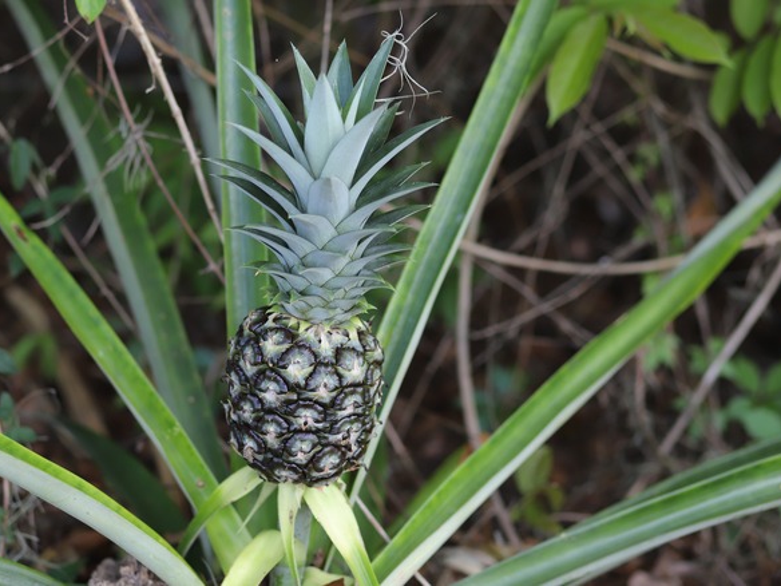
If I'm looking through this camera, how far away is the unripe pineapple at [317, 273]?
0.964 m from the camera.

how far apart the pineapple leaf at [277, 115] and the unripe pineapple at [317, 273]
Around 0.110 m.

Is it point [506, 92] or the pineapple leaf at [277, 115] that's closer to the camera?
The pineapple leaf at [277, 115] is nearer.

Which is closer: point [335, 411], point [92, 123]?
Point [335, 411] is closer.

